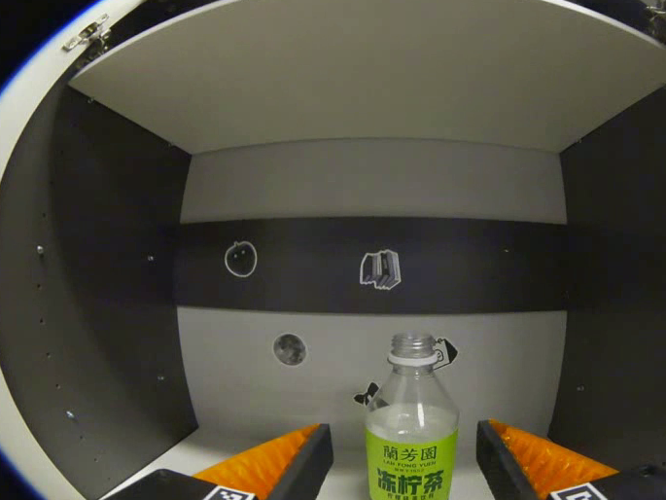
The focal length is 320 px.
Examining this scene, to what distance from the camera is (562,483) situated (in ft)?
0.179

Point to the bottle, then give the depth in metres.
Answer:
(411,455), 0.140 metres

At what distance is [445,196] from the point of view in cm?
32.5

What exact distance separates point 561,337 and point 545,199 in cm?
19.5

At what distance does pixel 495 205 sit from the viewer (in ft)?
1.036

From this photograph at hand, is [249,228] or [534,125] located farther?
[249,228]

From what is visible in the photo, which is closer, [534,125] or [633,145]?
[633,145]

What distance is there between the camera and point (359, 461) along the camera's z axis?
0.299 m

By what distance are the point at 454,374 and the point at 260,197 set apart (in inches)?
12.65

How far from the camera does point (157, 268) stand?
34.0cm

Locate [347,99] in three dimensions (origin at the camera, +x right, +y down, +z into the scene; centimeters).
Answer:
(0.6, -16.5, 26.9)

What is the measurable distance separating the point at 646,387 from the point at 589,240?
0.186 meters

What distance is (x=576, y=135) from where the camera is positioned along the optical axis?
25.1 cm

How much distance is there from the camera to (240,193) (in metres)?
0.362

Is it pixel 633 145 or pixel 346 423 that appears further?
pixel 346 423

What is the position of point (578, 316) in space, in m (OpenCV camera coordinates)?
(0.268, 0.080, 0.257)

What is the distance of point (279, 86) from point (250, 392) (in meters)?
0.377

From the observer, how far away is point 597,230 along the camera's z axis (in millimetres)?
232
